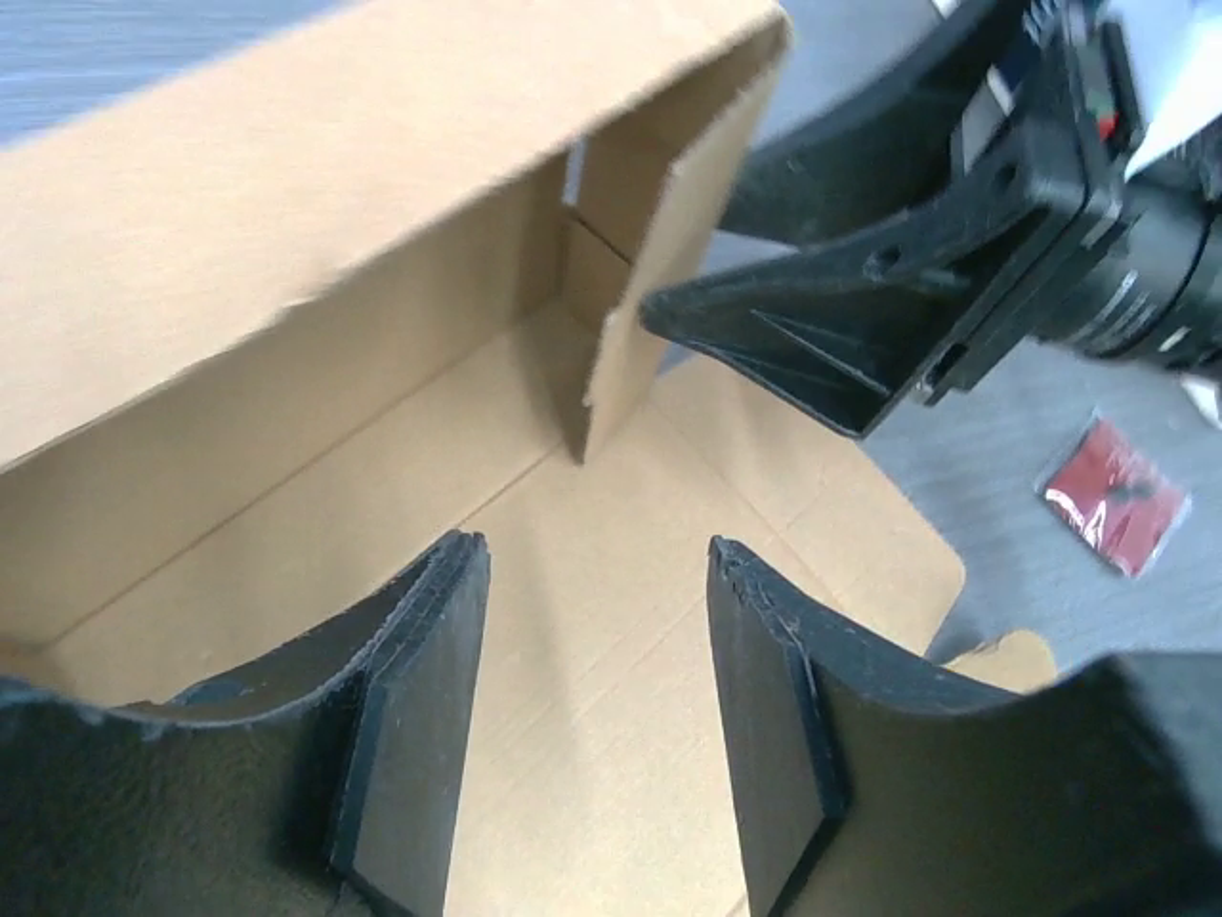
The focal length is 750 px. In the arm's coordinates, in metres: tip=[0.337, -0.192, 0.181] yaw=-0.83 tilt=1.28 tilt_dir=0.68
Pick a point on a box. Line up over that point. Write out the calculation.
Box: at (319, 329)
Where the gripper would land: (516, 665)
Offset right in the picture ≈ -0.077 m
Offset up in the picture ≈ 0.098 m
Picture right, in the arm's axes = (cos(yaw), sin(yaw)) = (cos(-0.83), sin(-0.83)) = (0.675, -0.738)
Picture up, in the arm's axes = (-sin(yaw), cos(yaw)) = (0.738, 0.675)
Move = offset right × picture right + offset up × picture up = -0.077 × (0.675, -0.738) + 0.098 × (0.738, 0.675) = (0.020, 0.123) m
Target = tip + move = (0.337, -0.192) + (0.020, 0.123) = (0.357, -0.069) m
Length of the move = √(0.020² + 0.123²) = 0.125 m
Lined up already (within 0.02 m)? 0.125 ≥ 0.02, so no
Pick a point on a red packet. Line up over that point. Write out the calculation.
Red packet: at (1110, 491)
Where the gripper would land: (516, 665)
Offset right in the picture ≈ 0.302 m
Offset up in the picture ≈ 0.093 m
Picture right, in the arm's axes = (cos(yaw), sin(yaw)) = (cos(-0.83), sin(-0.83)) = (0.675, -0.738)
Picture up, in the arm's axes = (-sin(yaw), cos(yaw)) = (0.738, 0.675)
Move = offset right × picture right + offset up × picture up = 0.302 × (0.675, -0.738) + 0.093 × (0.738, 0.675) = (0.272, -0.160) m
Target = tip + move = (0.337, -0.192) + (0.272, -0.160) = (0.609, -0.352) m
Length of the move = √(0.272² + (-0.160)²) = 0.316 m
Lined up already (within 0.02 m)? 0.316 ≥ 0.02, so no
